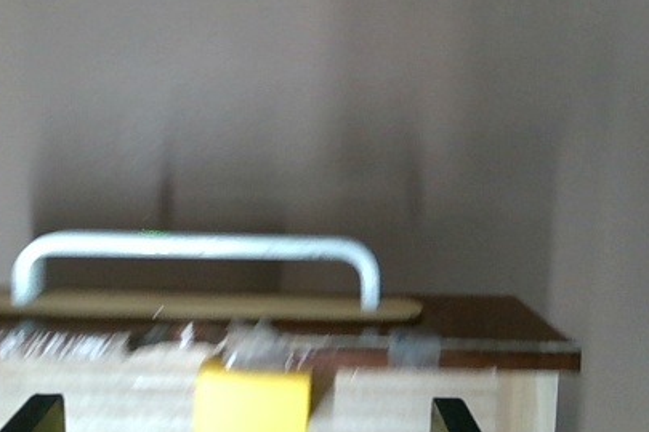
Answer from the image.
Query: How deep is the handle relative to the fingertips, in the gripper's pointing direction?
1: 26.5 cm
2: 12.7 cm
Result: 2
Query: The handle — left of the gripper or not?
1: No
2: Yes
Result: 2
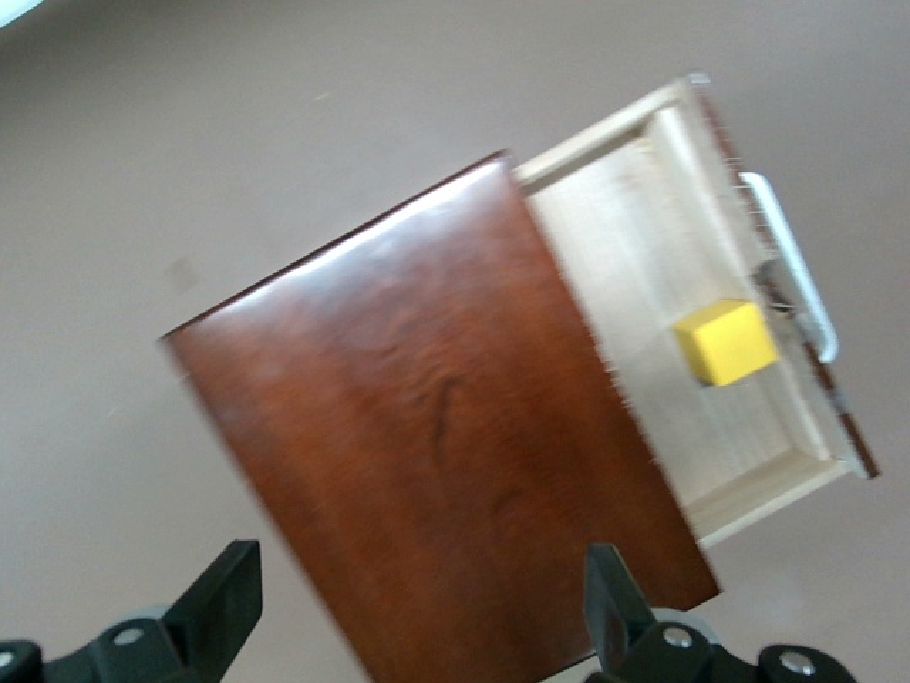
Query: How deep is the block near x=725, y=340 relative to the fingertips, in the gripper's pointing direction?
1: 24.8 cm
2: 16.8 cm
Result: 1
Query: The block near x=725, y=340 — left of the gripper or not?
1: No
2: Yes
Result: 1
